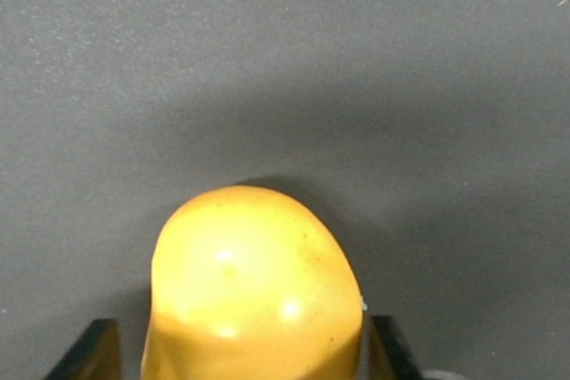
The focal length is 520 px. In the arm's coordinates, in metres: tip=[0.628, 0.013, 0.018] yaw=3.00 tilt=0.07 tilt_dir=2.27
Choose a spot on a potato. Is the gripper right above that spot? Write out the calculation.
Potato: pixel (251, 328)
Spot straight below the gripper: (245, 358)
Error right in the image ≈ 0.002 m
Error up in the image ≈ 0.026 m
Image right, in the arm's axes = (cos(yaw), sin(yaw)) = (cos(3.00), sin(3.00)) = (-0.990, 0.141)
Image up, in the arm's axes = (-sin(yaw), cos(yaw)) = (-0.141, -0.990)
Move = error right × image right + error up × image up = 0.002 × (-0.990, 0.141) + 0.026 × (-0.141, -0.990) = (-0.006, -0.025) m
Goal = tip + move = (0.628, 0.013) + (-0.006, -0.025) = (0.622, -0.012) m
Distance to move = √((-0.006)² + (-0.025)²) = 0.026 m
Lined up (within 0.02 m)? 0.026 ≥ 0.02, so no
